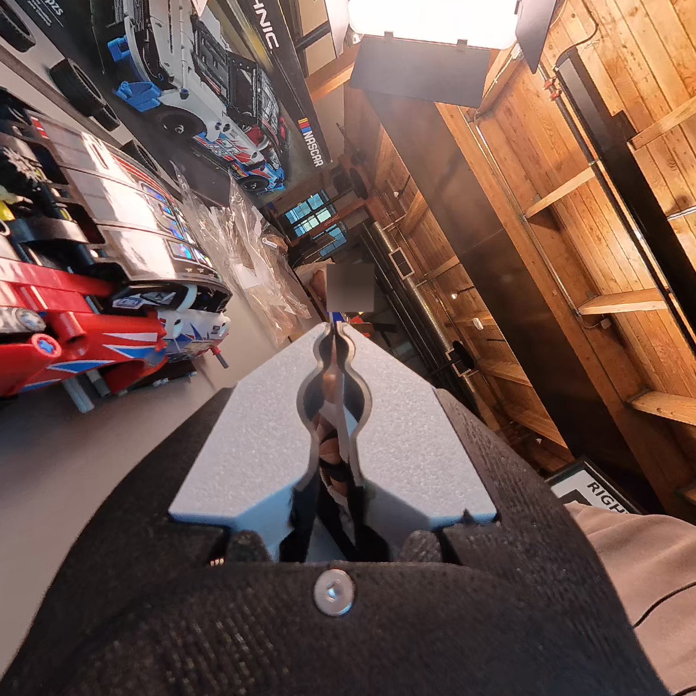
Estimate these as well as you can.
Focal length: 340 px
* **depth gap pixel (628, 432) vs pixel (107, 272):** 387.8 centimetres
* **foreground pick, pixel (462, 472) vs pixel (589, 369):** Pixel (462, 472)
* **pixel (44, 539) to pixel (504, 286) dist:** 445.5 centimetres
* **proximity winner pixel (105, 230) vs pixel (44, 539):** Pixel (44, 539)
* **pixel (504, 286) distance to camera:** 406.6 centimetres
